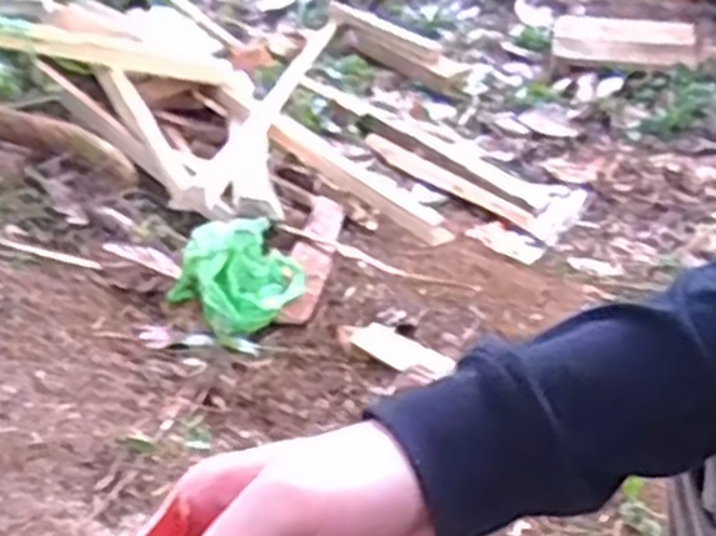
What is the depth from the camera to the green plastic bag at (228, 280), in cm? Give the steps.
Opposite edges: (177, 302), (265, 218)
Physical span across the line of sight ≈ 14.9 cm
Span in the image = √((265 − 177)² + (302 − 218)²) = 122 px
Focal length ≈ 940 px
Distance from the camera = focal length × physical span / span in the image = 940 × 14.9 / 122 = 114.8 cm
